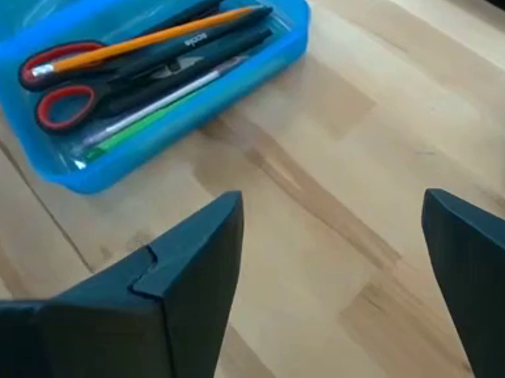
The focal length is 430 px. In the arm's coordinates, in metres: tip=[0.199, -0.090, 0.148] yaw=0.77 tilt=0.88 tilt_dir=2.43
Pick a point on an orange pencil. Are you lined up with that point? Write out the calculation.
Orange pencil: at (85, 59)
Where the gripper would land if lowered straight down: (351, 307)
Gap right in the image ≈ -0.185 m
Gap up in the image ≈ 0.168 m
Image right, in the arm's axes = (cos(yaw), sin(yaw)) = (cos(0.77), sin(0.77)) = (0.718, 0.696)
Image up, in the arm's axes = (-sin(yaw), cos(yaw)) = (-0.696, 0.718)
Move = gap right · image right + gap up · image up = -0.185 · (0.718, 0.696) + 0.168 · (-0.696, 0.718) = (-0.250, -0.008) m
New position = tip + move = (0.199, -0.090) + (-0.250, -0.008) = (-0.051, -0.098) m
Distance to move = √((-0.250)² + (-0.008)²) = 0.250 m
Lined up (within 0.02 m)? 0.250 ≥ 0.02, so no
